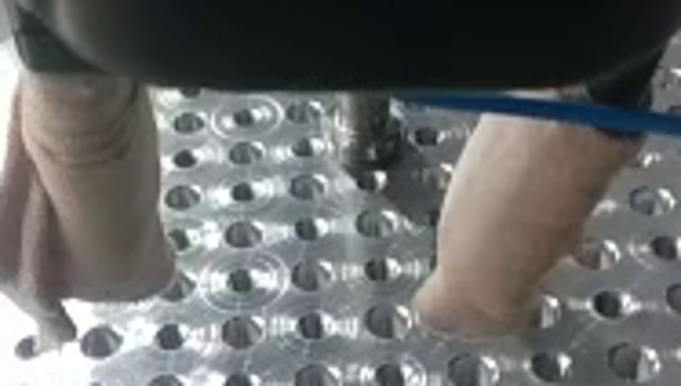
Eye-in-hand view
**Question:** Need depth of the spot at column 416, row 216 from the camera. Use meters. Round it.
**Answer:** 0.24 m

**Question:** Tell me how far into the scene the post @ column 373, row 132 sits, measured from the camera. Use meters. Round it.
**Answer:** 0.25 m

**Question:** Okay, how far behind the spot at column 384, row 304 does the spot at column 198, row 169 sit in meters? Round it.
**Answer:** 0.04 m

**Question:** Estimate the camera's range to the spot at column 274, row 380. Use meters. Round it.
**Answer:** 0.21 m

